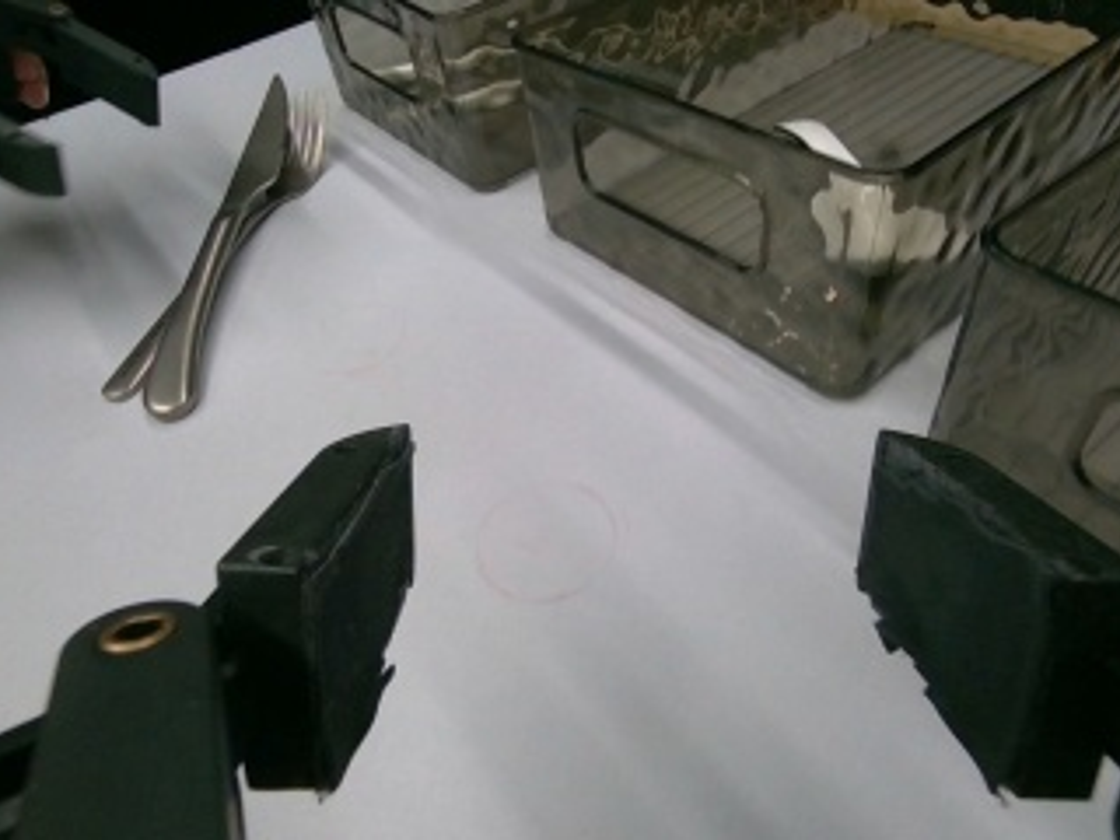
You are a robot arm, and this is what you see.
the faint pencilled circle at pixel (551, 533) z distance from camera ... 8.4 in.
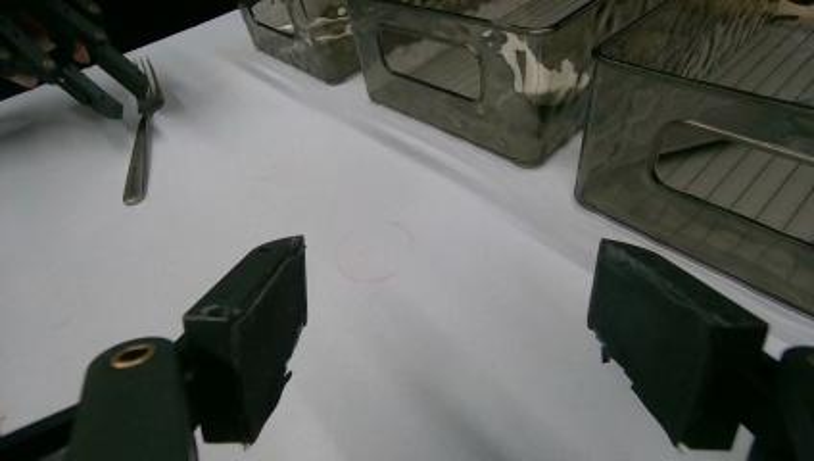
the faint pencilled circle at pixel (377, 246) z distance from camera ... 8.4 in.
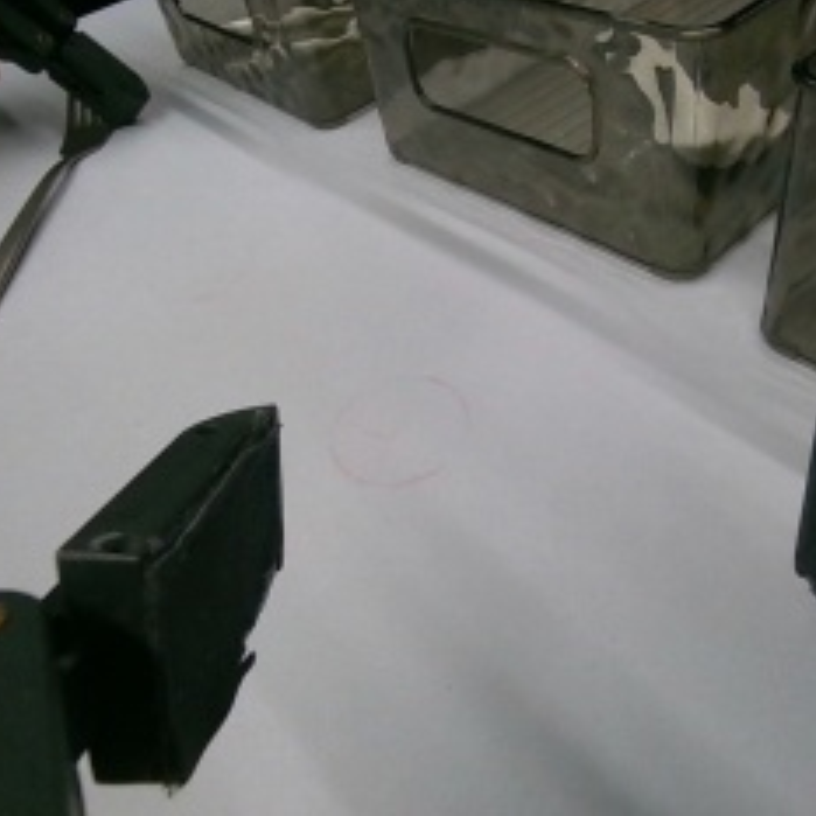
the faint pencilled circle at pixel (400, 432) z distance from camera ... 8.3 in.
